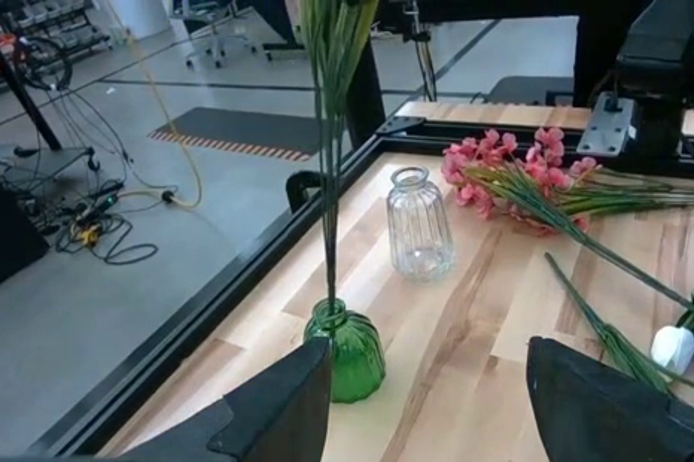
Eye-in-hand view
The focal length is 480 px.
In which lateral direction, left or right, does the white bud at (672, 347) sit relative to the gripper? Answer: Right
Would the gripper still be short of the white bud at (672, 347) after advancing 10 cm in the direction it points? Reply YES or NO. Answer: YES
Tell me whether the green vase at (341, 325) is left or right of the end effector. Answer: Left
Forward gap along the gripper's pointing direction between gripper tips and the green vase at (341, 325) in cm? Answer: 24.8 cm
